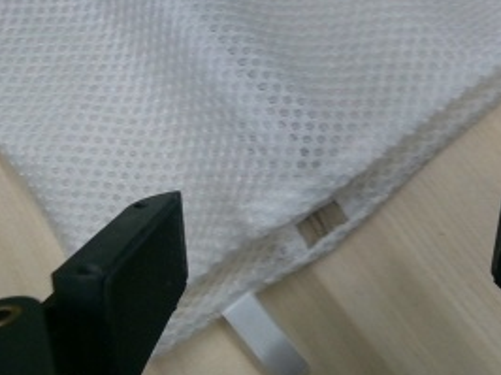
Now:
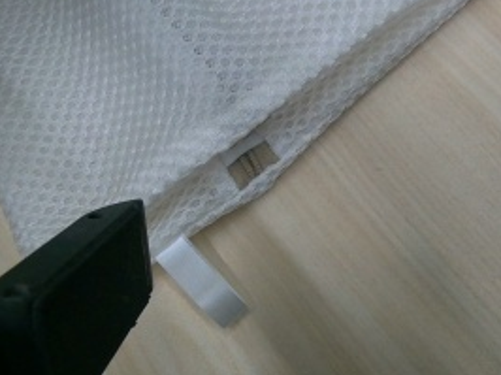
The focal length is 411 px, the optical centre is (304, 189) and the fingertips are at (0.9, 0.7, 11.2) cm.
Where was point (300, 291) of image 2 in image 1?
[362, 353]
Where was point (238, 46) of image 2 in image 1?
[321, 111]
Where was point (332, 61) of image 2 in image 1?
[411, 131]
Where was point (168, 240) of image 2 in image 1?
[236, 295]
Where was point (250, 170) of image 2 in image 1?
[319, 229]
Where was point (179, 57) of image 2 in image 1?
[263, 118]
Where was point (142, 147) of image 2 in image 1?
[218, 202]
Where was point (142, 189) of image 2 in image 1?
[218, 245]
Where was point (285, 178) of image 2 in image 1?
[351, 238]
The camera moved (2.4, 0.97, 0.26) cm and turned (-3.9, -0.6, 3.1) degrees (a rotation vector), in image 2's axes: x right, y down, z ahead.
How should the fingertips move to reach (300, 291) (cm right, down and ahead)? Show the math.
In image 1: (362, 353)
Lens distortion: small
Without the rotation = (362, 353) rotated by (3.9, 0.6, -3.1) degrees = (373, 318)
Disparity in x = 373 − 300 = 73 px
Pixels from centre = 373 − 304 = 69 px
Depth = (focal length × move right − pixels from centre × move ahead) ÷ disparity = (411 × 2.4 − 69 × 0.26) ÷ 73 = (986.4 − 17.94) ÷ 73 = 968.46 ÷ 73 = 13.3 cm
Right of the camera = (x − centre x) × depth ÷ focal length = (300 − 304) × 13.3 ÷ 411 = -0.1 cm
Down from the camera = (y − centre y) × depth ÷ focal length = (291 − 189) × 13.3 ÷ 411 = 3.3 cm
Offset = (right, down, depth) − fingertips = (-0.1, 3.3, 13.3) − (0.9, 0.7, 11.2) = (-1.0, 2.6, 2.1) cm
Would the fingertips close on that exact spot? no
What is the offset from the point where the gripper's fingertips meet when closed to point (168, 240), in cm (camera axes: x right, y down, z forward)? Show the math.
In image 1: (236, 295)
Lens distortion: small
Without the rotation = (236, 295) rotated by (3.9, 0.6, -3.1) degrees = (246, 269)
Disparity in x = 246 − 168 = 78 px
Pixels from centre = 246 − 304 = -58 px
Depth = (focal length × move right − pixels from centre × move ahead) ÷ disparity = (411 × 2.4 − (-58) × 0.26) ÷ 78 = (986.4 − (-15.08)) ÷ 78 = 1001.48 ÷ 78 = 12.8 cm
Right of the camera = (x − centre x) × depth ÷ focal length = (168 − 304) × 12.8 ÷ 411 = -4.2 cm
Down from the camera = (y − centre y) × depth ÷ focal length = (240 − 189) × 12.8 ÷ 411 = 1.6 cm
Offset = (right, down, depth) − fingertips = (-4.2, 1.6, 12.8) − (0.9, 0.7, 11.2) = (-5.1, 0.9, 1.6) cm
Would the fingertips close on that exact spot? no
